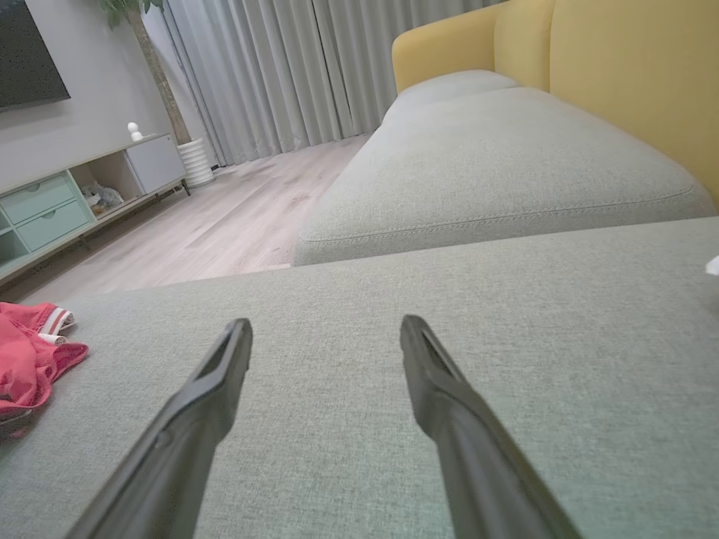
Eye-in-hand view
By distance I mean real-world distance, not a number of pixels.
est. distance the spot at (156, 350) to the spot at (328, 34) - 350.6 cm
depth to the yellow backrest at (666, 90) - 62.7 cm
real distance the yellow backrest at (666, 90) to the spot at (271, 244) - 125.0 cm
